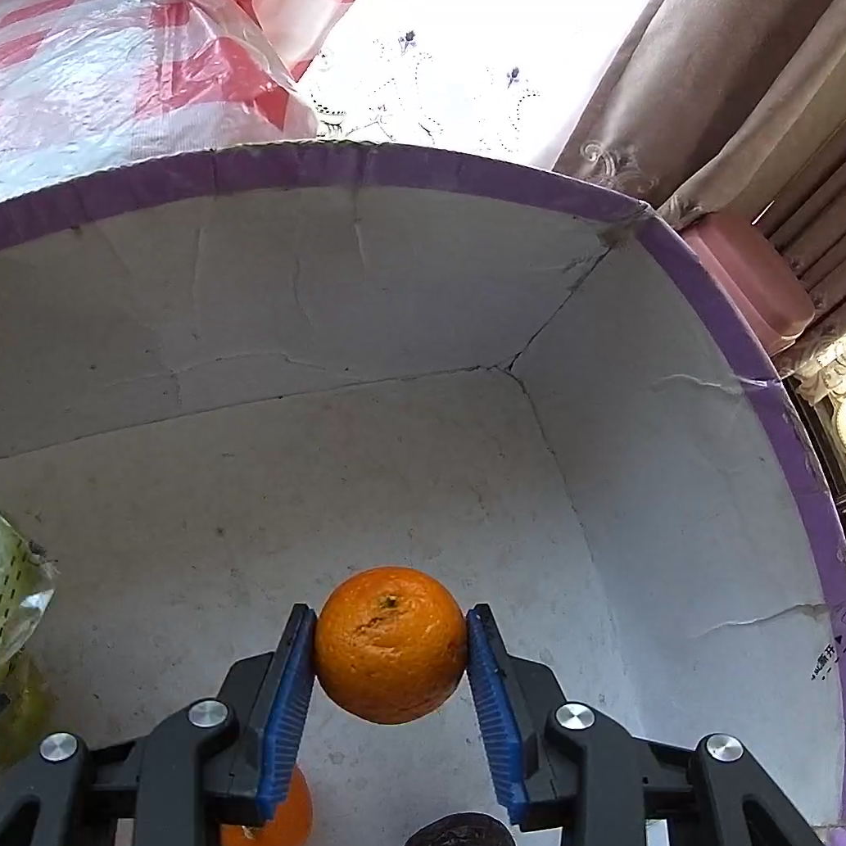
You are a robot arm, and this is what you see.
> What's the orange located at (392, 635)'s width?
about 3.3 centimetres
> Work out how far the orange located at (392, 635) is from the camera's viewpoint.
about 10.3 centimetres
